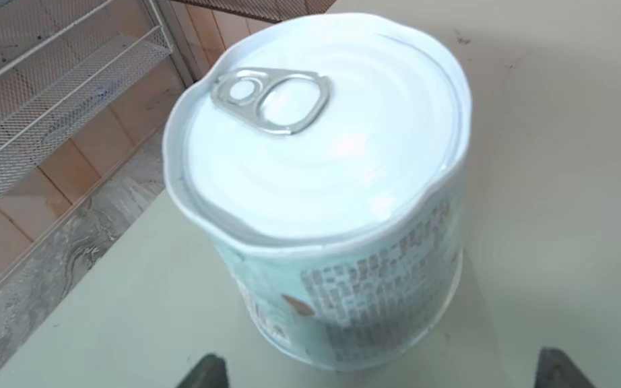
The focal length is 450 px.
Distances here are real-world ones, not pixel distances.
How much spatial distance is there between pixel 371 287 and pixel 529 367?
0.057 m

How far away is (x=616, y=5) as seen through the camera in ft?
0.644

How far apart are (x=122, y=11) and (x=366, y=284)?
0.733m

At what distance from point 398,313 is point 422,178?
3.9cm

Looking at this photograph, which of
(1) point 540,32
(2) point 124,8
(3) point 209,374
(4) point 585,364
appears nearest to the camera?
(3) point 209,374

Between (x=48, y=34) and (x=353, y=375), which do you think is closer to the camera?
(x=353, y=375)

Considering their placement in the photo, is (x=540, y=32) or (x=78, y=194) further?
(x=78, y=194)

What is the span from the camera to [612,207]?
0.142m

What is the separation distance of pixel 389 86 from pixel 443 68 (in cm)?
1.4

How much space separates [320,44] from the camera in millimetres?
127

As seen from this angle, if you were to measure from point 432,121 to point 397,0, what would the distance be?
164mm

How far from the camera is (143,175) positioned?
724 millimetres

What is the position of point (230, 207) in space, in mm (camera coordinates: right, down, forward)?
(-16, 2, 101)

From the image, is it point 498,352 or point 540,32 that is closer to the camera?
point 498,352

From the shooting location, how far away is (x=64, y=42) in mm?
668

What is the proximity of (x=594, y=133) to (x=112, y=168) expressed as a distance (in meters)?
0.713

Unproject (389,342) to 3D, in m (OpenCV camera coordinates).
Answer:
(0.023, 0.037, 0.128)

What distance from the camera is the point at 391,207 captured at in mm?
92

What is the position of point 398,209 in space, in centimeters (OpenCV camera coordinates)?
(1.8, 0.3, 9.1)

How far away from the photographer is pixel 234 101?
118 millimetres

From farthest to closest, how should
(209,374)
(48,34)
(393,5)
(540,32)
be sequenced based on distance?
1. (48,34)
2. (393,5)
3. (540,32)
4. (209,374)

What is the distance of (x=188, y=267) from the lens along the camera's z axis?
169 millimetres

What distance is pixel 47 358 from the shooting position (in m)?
0.162
